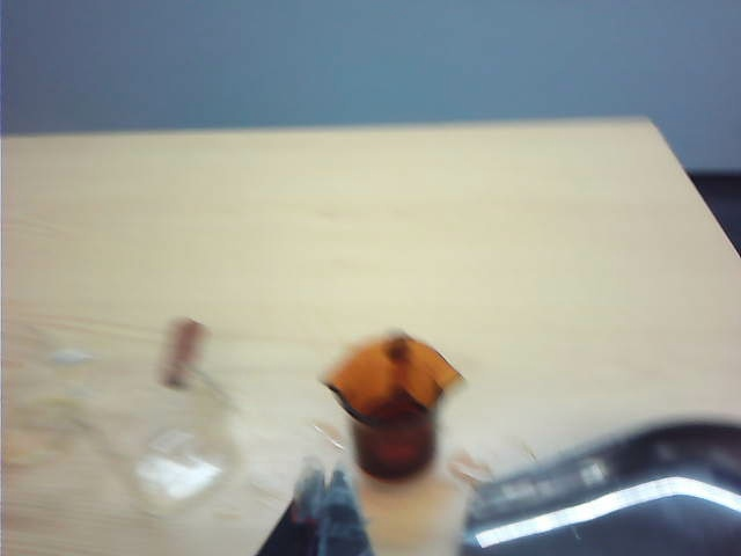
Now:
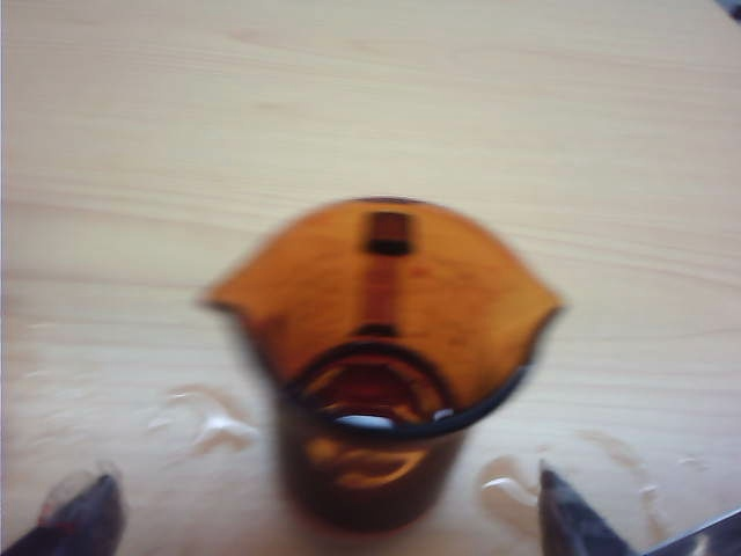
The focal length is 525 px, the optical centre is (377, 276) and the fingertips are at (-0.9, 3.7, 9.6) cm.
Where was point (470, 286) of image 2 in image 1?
[426, 369]
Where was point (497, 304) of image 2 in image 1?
[436, 374]
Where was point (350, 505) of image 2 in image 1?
[386, 468]
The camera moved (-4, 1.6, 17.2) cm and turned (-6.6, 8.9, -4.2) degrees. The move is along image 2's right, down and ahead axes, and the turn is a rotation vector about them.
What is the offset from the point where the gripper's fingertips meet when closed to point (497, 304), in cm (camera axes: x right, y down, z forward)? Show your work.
In image 1: (436, 374)
Lens distortion: small
Corrected for the turn = (436, 374) rotated by (6.6, -8.9, 4.2) degrees = (349, 313)
Shift in x = 349 - 497 = -148 px
Pixels from centre = 349 - 377 = -28 px
Depth = (focal length × move right - pixels from centre × move ahead) / shift = (525 × (-4) - (-28) × 17.2) / (-148) = (-2100 - (-481.6)) / (-148) = -1618.4 / (-148) = 10.9 cm
Right of the camera = (x - centre x) × depth / focal length = (497 - 377) × 10.9 / 525 = 2.5 cm
Down from the camera = (y - centre y) × depth / focal length = (304 - 276) × 10.9 / 525 = 0.6 cm
Offset = (right, down, depth) - fingertips = (2.5, 0.6, 10.9) - (-0.9, 3.7, 9.6) = (3.4, -3.1, 1.3) cm
Would the fingertips close on that exact spot? no
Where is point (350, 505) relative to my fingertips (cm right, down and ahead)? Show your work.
In image 1: (386, 468)
Lens distortion: small
Corrected for the turn = (386, 468) rotated by (6.6, -8.9, 4.2) degrees = (293, 401)
Shift in y = 401 - 505 = -104 px
Pixels from centre = 401 - 276 = 125 px
Depth = (focal length × move down - pixels from centre × move ahead) / shift = (525 × 1.6 - 125 × 17.2) / (-104) = (840 - 2150) / (-104) = -1310 / (-104) = 12.6 cm
Right of the camera = (x - centre x) × depth / focal length = (350 - 377) × 12.6 / 525 = -0.6 cm
Down from the camera = (y - centre y) × depth / focal length = (505 - 276) × 12.6 / 525 = 5.5 cm
Offset = (right, down, depth) - fingertips = (-0.6, 5.5, 12.6) - (-0.9, 3.7, 9.6) = (0.3, 1.8, 3.0) cm
Would the fingertips close on that exact spot? no
